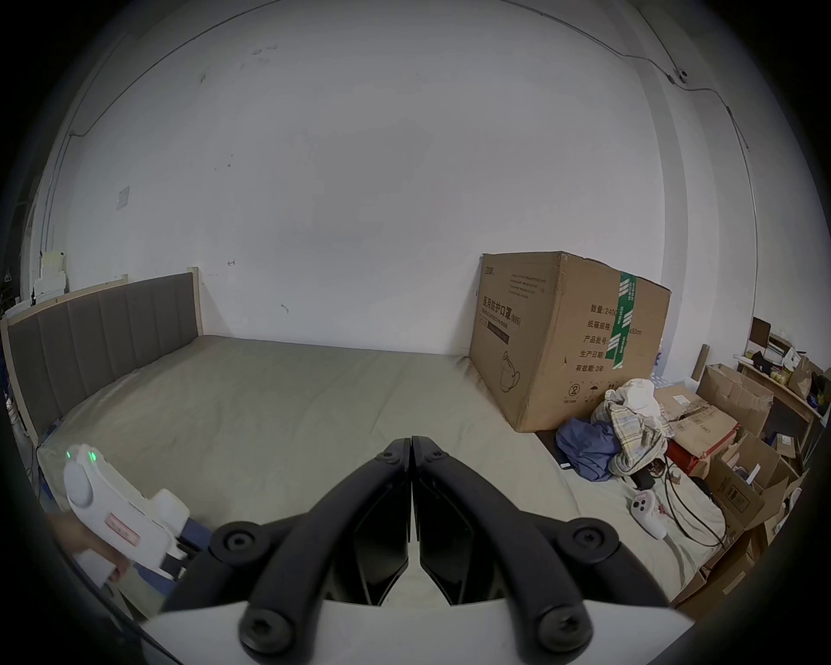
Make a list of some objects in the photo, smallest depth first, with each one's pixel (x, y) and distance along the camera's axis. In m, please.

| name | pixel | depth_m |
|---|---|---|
| blue cloth | [590, 448] | 0.469 |
| large brown cardboard box | [553, 332] | 0.549 |

